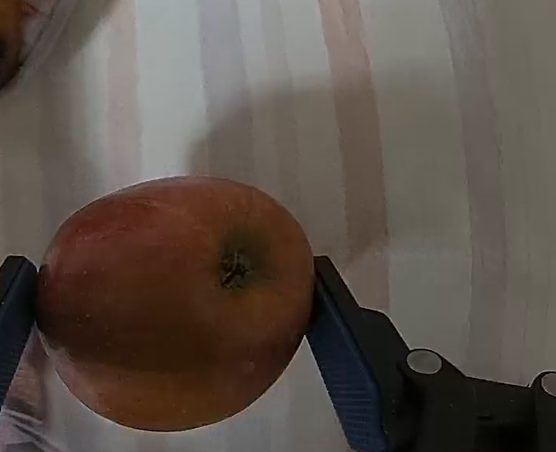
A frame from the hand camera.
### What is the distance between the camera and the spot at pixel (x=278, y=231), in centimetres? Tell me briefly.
From where the picture was taken, the spot at pixel (x=278, y=231) is about 10.5 centimetres away.

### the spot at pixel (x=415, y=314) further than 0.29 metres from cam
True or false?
false

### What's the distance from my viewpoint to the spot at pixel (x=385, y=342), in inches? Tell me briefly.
The range from the camera to the spot at pixel (x=385, y=342) is 3.5 inches.

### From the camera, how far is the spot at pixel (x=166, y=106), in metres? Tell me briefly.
The distance from the camera to the spot at pixel (x=166, y=106) is 0.165 metres.

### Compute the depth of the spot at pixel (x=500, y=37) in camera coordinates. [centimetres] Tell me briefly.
The spot at pixel (x=500, y=37) is at a depth of 13.4 centimetres.

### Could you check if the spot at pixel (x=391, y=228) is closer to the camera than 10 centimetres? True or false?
false

